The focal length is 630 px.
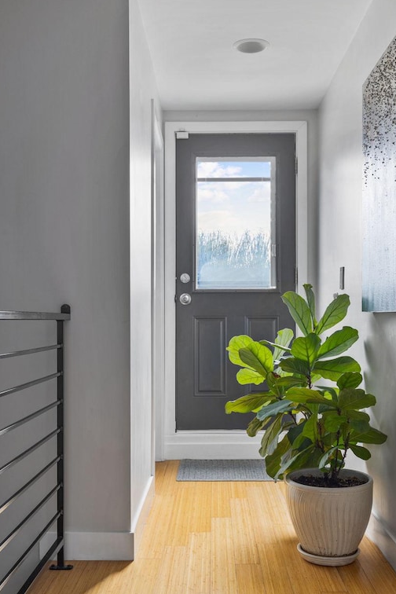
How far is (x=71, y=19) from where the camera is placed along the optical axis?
94.1 inches

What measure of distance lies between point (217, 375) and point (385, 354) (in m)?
1.79

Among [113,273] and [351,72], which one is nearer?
[113,273]

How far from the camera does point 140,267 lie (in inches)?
106

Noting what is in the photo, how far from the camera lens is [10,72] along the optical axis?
237 centimetres

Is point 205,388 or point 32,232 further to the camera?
point 205,388

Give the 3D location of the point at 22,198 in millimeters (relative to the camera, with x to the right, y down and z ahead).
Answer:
(-660, -370, 2374)

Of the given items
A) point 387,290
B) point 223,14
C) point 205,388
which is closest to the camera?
point 387,290

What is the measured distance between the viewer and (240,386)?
13.3 feet

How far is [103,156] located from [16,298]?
62 centimetres

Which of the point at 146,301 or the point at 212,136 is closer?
the point at 146,301

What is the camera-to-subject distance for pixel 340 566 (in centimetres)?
227

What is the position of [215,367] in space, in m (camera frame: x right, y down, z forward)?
(0.12, 0.46, 4.06)

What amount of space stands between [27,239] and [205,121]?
81.5 inches

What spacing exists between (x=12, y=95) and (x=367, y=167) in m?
1.41

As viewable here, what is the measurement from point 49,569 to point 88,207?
52.5 inches

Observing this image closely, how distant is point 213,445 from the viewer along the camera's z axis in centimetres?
400

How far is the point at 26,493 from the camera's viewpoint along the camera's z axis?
7.76ft

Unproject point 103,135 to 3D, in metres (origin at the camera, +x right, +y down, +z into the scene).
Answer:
(-0.36, -0.61, 2.38)

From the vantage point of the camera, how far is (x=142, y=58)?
2.87 metres

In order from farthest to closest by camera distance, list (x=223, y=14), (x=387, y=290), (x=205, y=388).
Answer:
(x=205, y=388), (x=223, y=14), (x=387, y=290)

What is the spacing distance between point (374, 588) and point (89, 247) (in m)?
1.57

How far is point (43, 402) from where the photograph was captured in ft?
7.68
